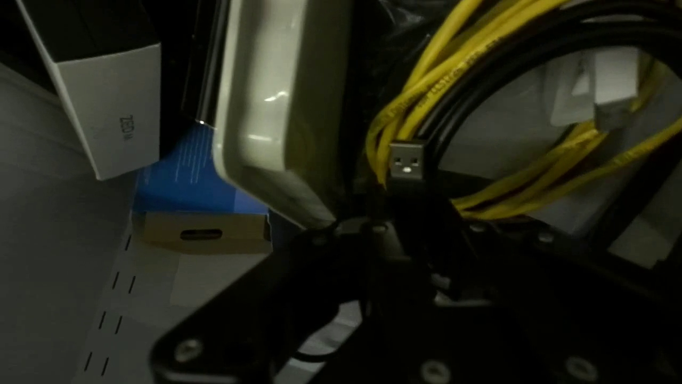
the metal USB plug at pixel (x=407, y=160) depth (from camera):
15 centimeters
